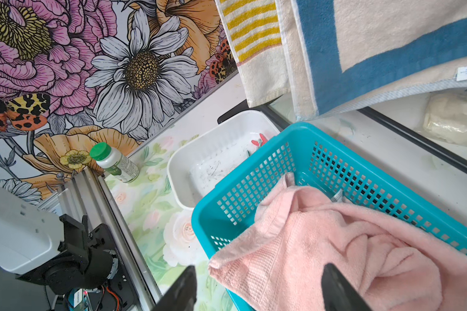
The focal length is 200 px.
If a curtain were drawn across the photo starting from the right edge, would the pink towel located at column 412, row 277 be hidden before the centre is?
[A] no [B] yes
B
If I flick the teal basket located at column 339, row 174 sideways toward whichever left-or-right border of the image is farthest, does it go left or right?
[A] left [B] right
A
